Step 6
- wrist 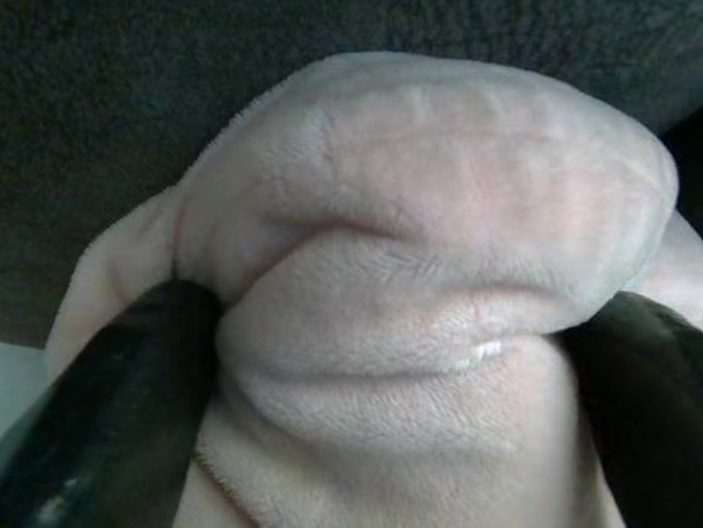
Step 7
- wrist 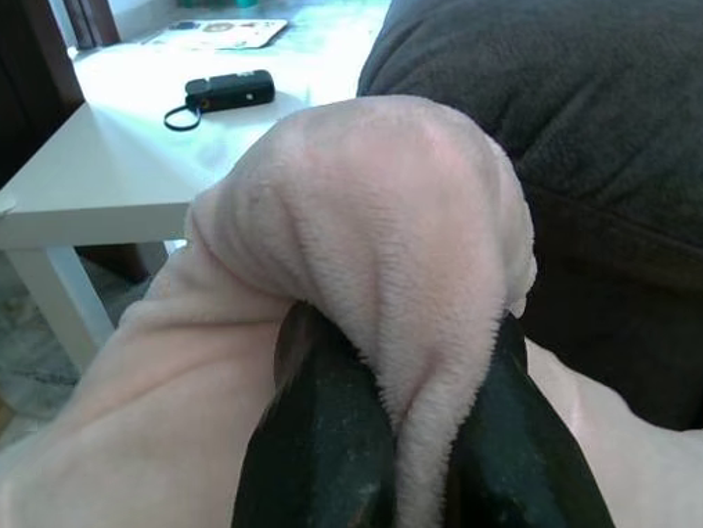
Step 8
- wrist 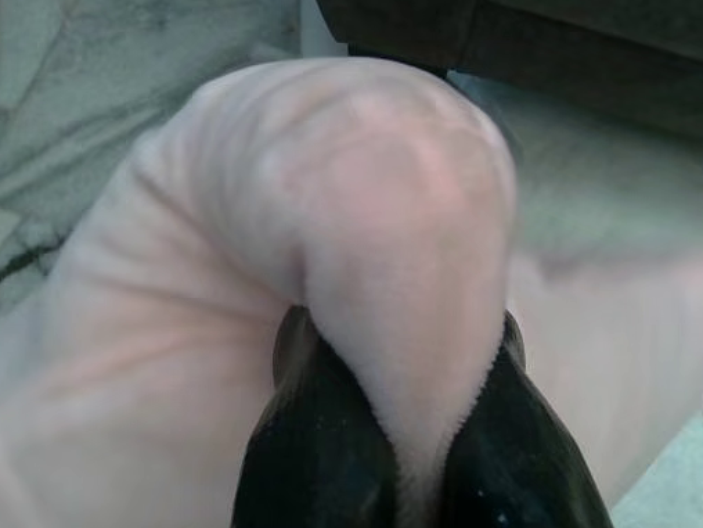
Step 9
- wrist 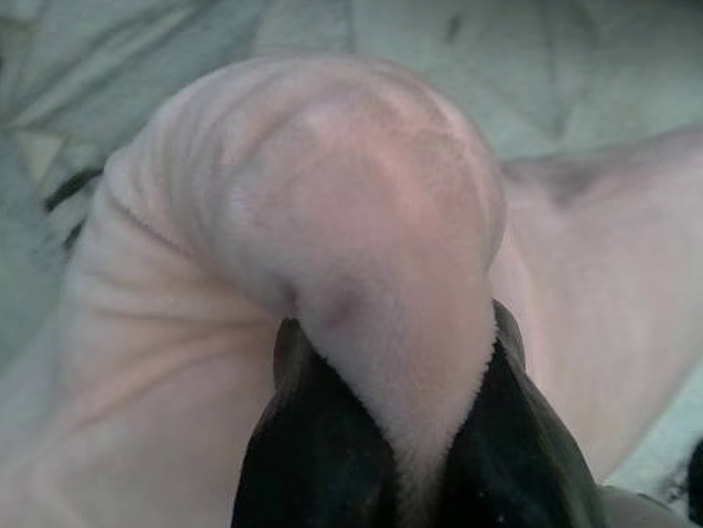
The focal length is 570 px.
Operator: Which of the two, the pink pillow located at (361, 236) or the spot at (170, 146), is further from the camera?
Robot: spot at (170, 146)
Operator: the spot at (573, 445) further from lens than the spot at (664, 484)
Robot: no
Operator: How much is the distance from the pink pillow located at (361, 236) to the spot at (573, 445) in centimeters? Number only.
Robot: 3.1
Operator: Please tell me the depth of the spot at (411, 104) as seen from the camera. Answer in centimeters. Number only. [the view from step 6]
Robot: 7.2
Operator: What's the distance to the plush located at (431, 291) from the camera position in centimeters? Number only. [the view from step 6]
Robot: 6.6
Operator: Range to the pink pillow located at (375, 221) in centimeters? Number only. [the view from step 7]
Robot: 6.6
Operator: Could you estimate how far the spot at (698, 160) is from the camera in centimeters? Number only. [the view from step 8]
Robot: 85.0
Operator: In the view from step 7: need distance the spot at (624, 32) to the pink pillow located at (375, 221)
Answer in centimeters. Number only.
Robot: 22.8
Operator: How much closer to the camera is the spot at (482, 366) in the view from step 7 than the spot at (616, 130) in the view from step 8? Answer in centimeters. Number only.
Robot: 79.2
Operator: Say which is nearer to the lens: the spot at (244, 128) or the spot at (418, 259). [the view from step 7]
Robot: spot at (418, 259)
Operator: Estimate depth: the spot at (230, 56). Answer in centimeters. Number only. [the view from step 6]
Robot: 8.7
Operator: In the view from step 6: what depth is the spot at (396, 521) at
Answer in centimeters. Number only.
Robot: 7.7
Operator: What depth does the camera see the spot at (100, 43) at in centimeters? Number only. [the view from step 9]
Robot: 75.9
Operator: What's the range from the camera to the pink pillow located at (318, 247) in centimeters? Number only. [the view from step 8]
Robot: 6.4
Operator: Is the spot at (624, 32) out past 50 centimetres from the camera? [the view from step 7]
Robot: no
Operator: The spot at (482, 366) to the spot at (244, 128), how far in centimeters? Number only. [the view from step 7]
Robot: 70.5
